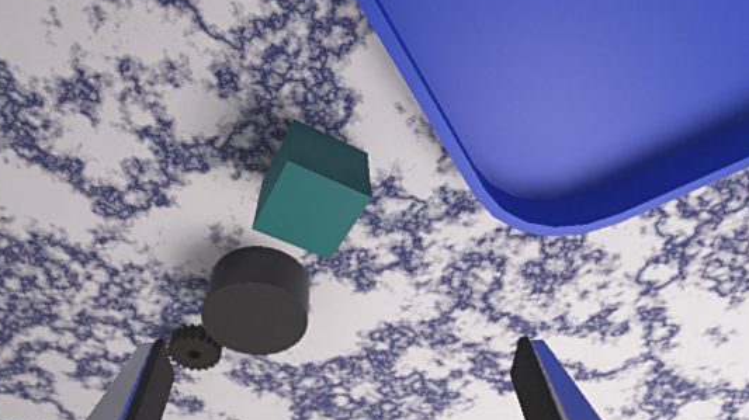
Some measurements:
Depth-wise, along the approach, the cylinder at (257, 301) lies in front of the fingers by 4.3 in.
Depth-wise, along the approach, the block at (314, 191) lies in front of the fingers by 3.9 in.
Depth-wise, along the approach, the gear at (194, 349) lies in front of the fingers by 5.1 in.
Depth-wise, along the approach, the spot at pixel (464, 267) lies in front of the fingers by 5.5 in.
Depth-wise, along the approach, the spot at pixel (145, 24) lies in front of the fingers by 5.3 in.
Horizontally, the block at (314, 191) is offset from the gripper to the left.
